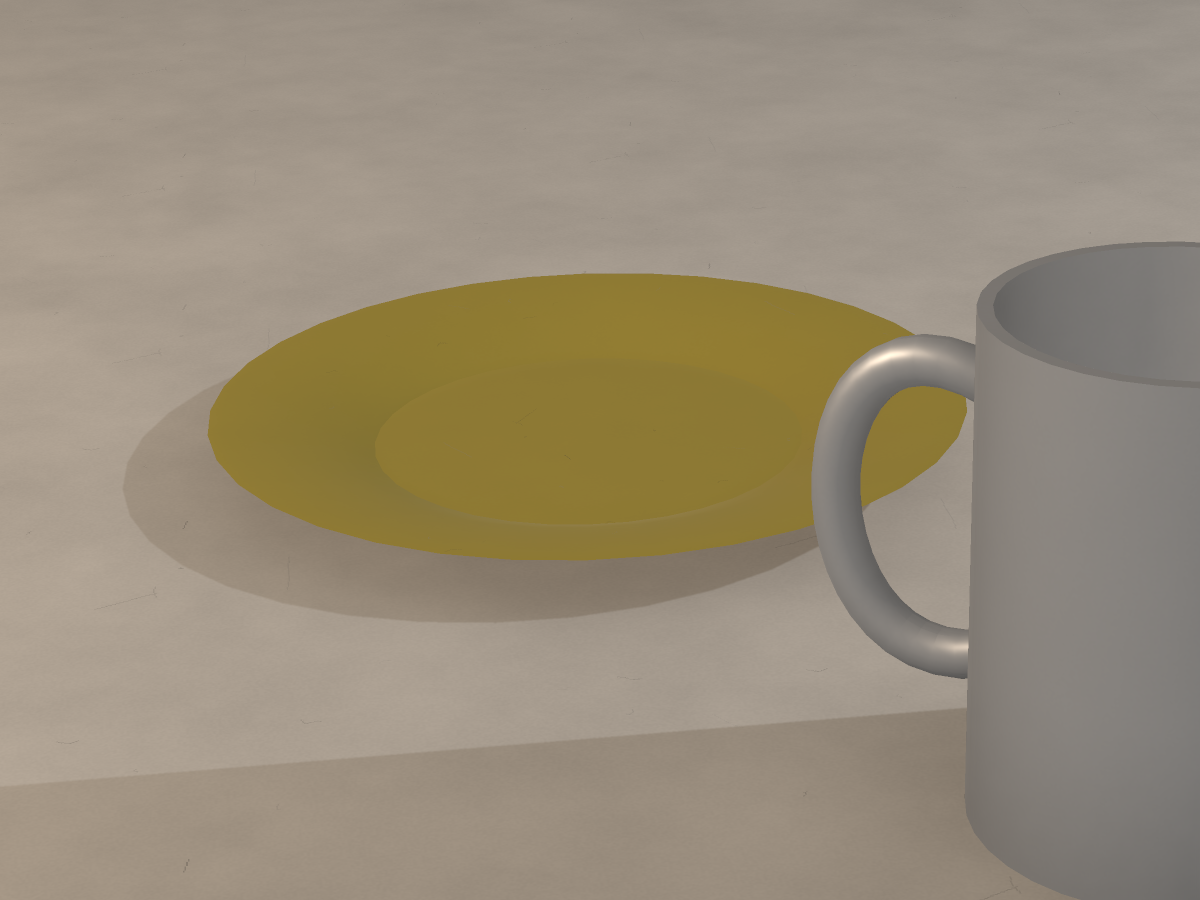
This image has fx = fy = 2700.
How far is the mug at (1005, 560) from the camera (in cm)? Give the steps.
True size ≈ 11.2 cm
Edge pixels: (1005, 272), (1005, 864)
Apparent size = 864 - 272 = 592 px
Distance from the camera = focal length · true size / apparent size = 2700 · 11.2 / 592 = 51.1 cm
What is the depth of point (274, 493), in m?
0.647
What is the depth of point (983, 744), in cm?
51.0
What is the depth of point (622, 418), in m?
0.710
